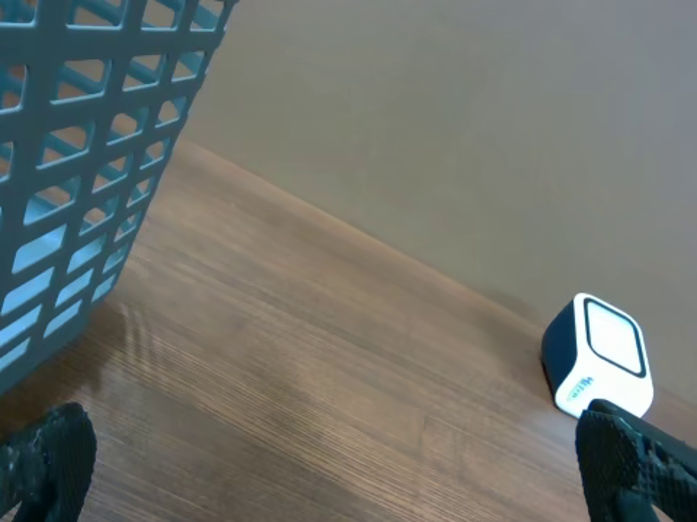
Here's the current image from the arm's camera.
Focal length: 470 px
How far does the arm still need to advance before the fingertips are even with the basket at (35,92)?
Roughly 0.065 meters.

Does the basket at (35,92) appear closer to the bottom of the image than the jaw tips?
No.

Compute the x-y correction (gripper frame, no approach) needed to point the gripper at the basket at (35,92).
0.083 meters to the left / 0.058 meters up.

